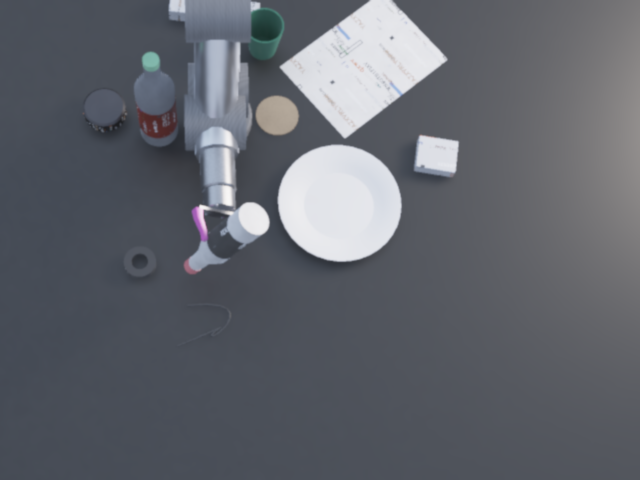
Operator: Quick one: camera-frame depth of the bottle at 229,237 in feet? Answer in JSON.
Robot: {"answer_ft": 6.1}
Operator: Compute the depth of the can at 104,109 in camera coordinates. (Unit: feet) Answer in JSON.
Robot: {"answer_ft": 7.0}
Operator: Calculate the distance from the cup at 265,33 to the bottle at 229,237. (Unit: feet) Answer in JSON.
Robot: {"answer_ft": 1.9}
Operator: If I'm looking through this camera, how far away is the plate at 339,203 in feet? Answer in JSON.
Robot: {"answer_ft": 7.1}
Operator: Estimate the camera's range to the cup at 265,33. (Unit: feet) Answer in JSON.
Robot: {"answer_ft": 7.4}
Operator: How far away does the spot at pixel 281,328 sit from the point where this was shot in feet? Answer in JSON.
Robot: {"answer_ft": 6.8}
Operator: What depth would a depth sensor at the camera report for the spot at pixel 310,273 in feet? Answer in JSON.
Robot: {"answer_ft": 6.9}
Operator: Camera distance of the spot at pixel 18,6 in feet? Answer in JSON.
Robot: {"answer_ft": 7.3}
